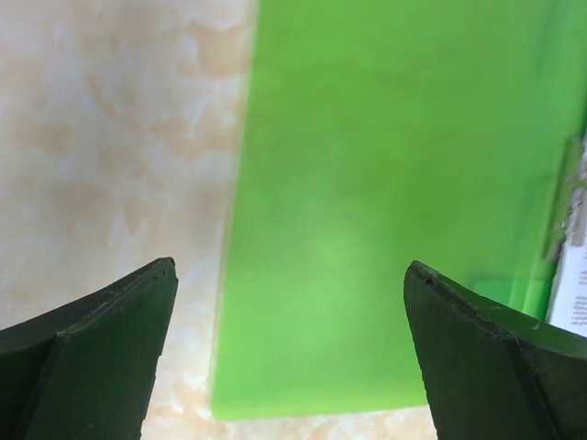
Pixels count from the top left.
Query: Does the spot at pixel (77, 98) or the spot at pixel (294, 262) sit farther from the camera?
Result: the spot at pixel (294, 262)
Query: Need depth of the spot at pixel (456, 134) from the camera. I need it in inches. Round it. Spell it out.
Result: eleven inches
Query: As seen in the photo, which lies farther from the camera: the spot at pixel (521, 236) or the spot at pixel (205, 389)?
Result: the spot at pixel (521, 236)
Query: Estimate depth: the spot at pixel (183, 271). I need it in inches. Round it. Spell it out.
Result: nine inches
Query: how far away is the spot at pixel (359, 151) from the camera in this shot
I need it in inches. Round it. Spell it out.
Result: ten inches
